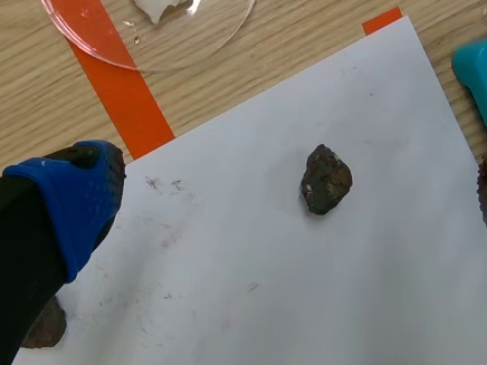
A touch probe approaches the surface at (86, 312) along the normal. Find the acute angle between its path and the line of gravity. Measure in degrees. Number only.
0
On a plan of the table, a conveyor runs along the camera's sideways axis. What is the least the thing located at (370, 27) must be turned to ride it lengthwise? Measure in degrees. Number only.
27
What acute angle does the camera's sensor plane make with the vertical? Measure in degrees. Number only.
83
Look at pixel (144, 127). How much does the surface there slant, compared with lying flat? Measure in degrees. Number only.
0
